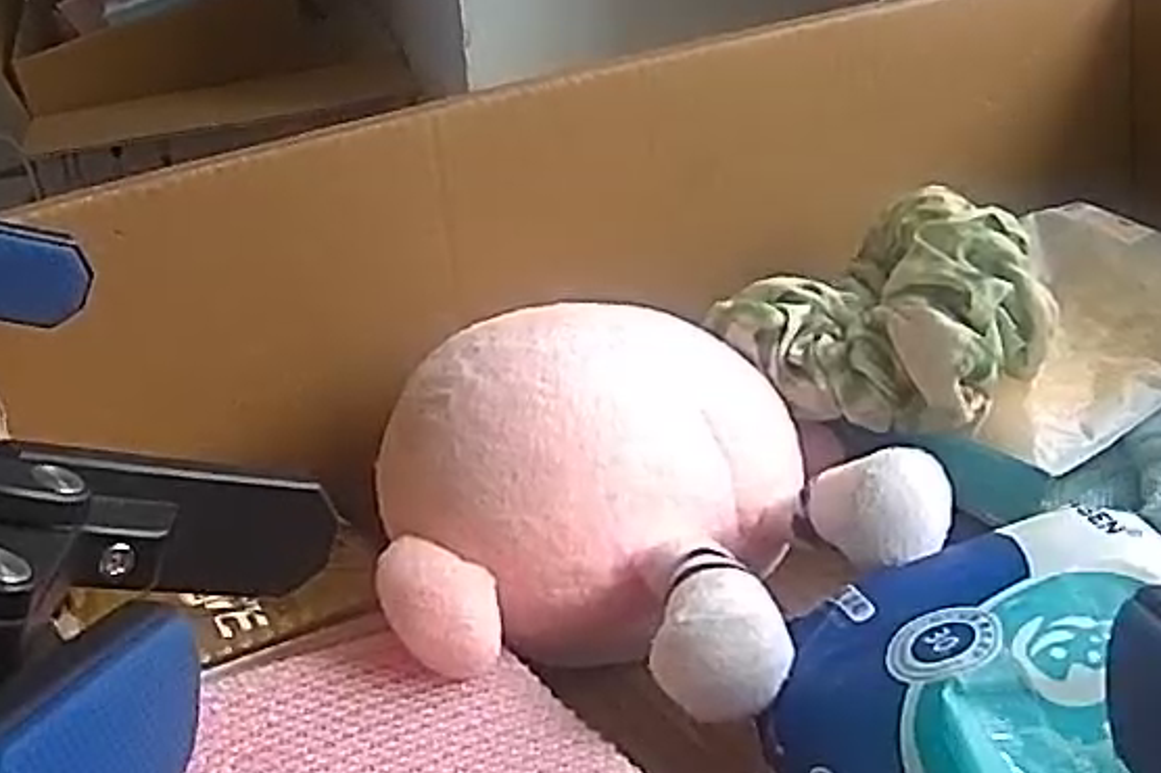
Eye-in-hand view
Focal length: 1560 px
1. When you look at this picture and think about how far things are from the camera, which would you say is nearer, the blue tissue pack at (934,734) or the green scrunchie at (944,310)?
The blue tissue pack, by the look of it.
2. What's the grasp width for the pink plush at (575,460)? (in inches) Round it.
About 4 in.
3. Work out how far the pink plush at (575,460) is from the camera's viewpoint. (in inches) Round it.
Its depth is about 14 in.
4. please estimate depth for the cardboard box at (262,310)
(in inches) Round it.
Maybe 15 in.
